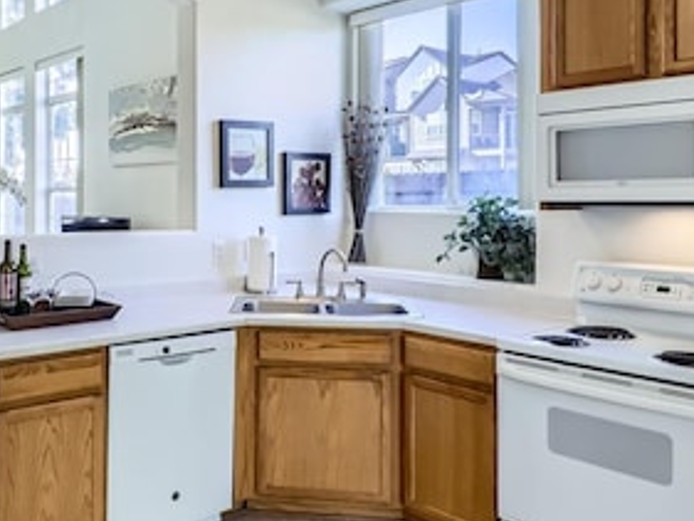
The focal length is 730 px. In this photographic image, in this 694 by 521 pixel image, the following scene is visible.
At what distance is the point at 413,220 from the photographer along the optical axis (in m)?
4.12

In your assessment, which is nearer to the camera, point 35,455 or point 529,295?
point 35,455

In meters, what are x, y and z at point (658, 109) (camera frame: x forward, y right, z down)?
(2.68, 1.02, -0.52)

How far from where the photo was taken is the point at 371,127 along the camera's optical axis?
13.6ft

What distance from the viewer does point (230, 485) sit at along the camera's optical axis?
3.08m

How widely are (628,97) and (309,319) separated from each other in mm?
1438

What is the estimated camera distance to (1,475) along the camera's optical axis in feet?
7.68

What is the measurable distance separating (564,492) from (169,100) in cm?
332

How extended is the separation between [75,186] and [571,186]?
456 centimetres

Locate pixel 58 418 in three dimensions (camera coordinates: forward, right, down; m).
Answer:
(2.47, -1.01, 0.55)

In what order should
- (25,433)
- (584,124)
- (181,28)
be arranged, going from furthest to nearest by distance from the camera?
(181,28)
(584,124)
(25,433)

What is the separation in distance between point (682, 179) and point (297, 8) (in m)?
2.19

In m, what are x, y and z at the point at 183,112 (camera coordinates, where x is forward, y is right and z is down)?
(3.61, -0.84, -0.76)

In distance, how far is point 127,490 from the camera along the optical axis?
271cm

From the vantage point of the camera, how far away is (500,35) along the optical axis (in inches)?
146

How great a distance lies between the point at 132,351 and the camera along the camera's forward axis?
266 cm

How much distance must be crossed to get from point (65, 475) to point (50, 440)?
0.48ft

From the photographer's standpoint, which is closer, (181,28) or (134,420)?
(134,420)

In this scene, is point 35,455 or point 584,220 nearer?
point 35,455

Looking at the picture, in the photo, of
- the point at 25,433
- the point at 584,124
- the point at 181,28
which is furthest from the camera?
the point at 181,28

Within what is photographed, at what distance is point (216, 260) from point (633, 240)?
1.83 meters

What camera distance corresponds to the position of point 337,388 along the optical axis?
3.13 meters

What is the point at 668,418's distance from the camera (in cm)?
242
